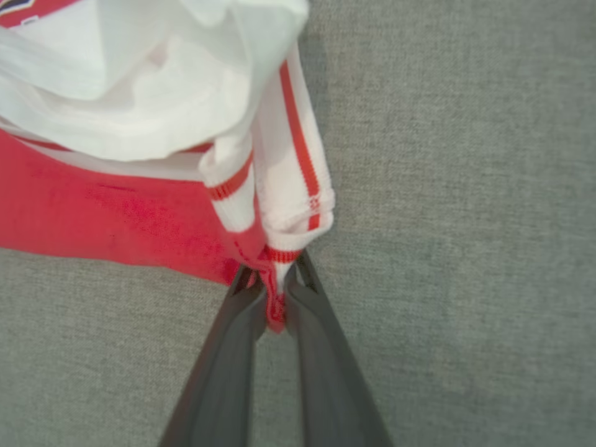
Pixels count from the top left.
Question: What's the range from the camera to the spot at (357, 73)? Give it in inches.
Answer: Its depth is about 4.6 in.

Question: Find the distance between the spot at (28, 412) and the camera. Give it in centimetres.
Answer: It's roughly 12.3 cm from the lens.

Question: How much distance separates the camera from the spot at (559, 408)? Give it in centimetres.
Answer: 10.7 cm.

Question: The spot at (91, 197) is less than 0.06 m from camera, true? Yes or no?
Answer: no

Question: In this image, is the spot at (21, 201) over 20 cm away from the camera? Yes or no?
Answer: no

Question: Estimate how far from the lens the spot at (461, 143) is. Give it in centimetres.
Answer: It's roughly 11.2 cm from the lens.

